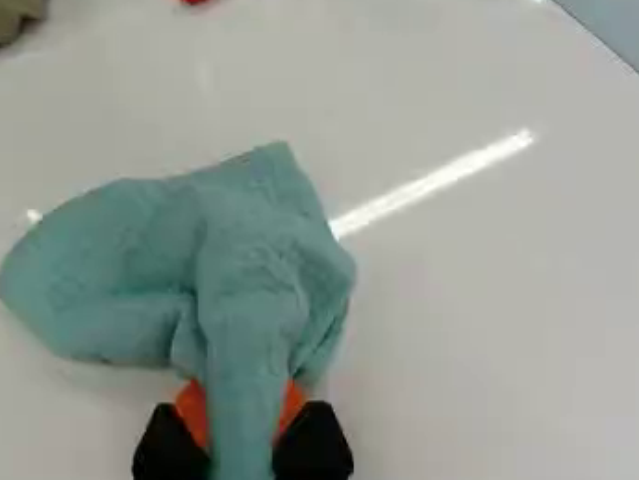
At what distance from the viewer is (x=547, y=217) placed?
0.275 m

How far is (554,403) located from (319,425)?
0.145 meters

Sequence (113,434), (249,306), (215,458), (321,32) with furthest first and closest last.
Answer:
(321,32), (113,434), (249,306), (215,458)

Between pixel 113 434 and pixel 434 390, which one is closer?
pixel 113 434

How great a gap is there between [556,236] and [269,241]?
0.604ft

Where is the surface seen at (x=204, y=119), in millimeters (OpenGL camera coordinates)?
(-71, 73, -276)

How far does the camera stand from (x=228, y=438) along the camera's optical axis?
11.3 cm

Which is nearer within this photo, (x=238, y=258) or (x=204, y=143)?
(x=238, y=258)

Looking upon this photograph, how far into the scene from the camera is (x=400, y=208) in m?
0.263

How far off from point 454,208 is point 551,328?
0.261ft

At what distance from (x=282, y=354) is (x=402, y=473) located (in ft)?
0.335

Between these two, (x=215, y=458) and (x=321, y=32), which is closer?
(x=215, y=458)

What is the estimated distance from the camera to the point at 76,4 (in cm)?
31.1

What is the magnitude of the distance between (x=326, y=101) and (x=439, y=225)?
105 mm

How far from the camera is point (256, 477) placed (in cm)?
10.9

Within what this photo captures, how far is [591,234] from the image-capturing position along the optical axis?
0.274m

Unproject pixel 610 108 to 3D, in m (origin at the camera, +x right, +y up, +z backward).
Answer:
(0.177, 0.078, -0.325)

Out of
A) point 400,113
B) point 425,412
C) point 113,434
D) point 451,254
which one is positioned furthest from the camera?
point 400,113

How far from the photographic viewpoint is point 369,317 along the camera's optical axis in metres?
0.227

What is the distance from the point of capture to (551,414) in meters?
0.217

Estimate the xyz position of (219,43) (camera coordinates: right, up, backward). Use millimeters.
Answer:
(-68, 128, -309)

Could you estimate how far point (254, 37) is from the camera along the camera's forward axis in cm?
31.6

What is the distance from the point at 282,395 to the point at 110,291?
90 mm
